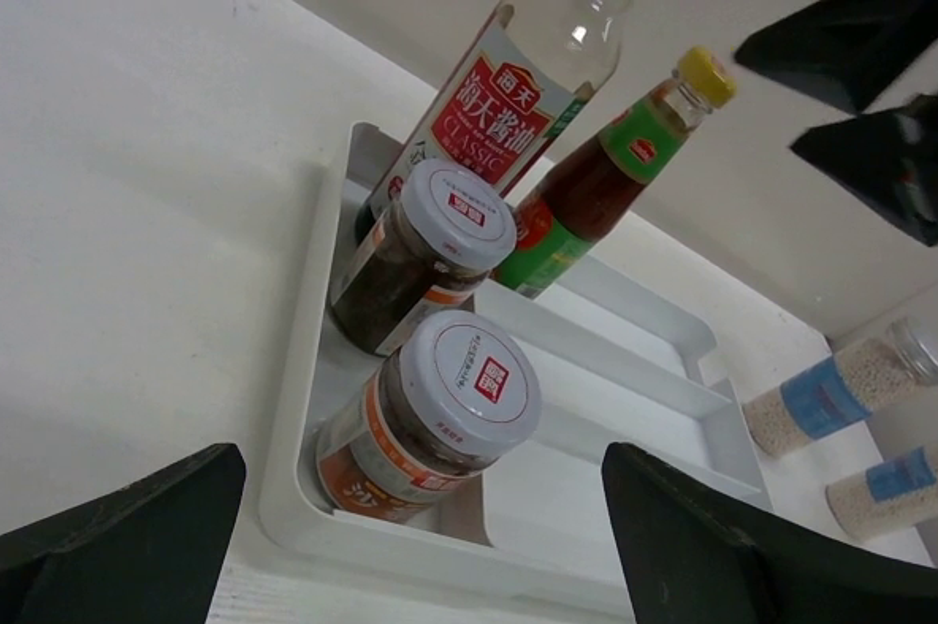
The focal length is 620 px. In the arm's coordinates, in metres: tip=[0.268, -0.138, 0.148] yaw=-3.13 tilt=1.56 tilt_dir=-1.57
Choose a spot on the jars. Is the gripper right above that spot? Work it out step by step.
Jars: pixel (420, 262)
Spot straight below the gripper: (229, 616)
Offset right in the picture ≈ 0.032 m
Offset up in the picture ≈ 0.150 m
Picture right, in the arm's axes = (cos(yaw), sin(yaw)) = (cos(-3.13), sin(-3.13)) = (-1.000, -0.012)
Picture up, in the arm's axes = (-sin(yaw), cos(yaw)) = (0.012, -1.000)
Move = offset right × picture right + offset up × picture up = 0.032 × (-1.000, -0.012) + 0.150 × (0.012, -1.000) = (-0.030, -0.150) m
Target = tip + move = (0.268, -0.138) + (-0.030, -0.150) = (0.238, -0.288) m
Distance to move = √((-0.030)² + (-0.150)²) = 0.153 m
Lined up (within 0.02 m)? 0.153 ≥ 0.02, so no
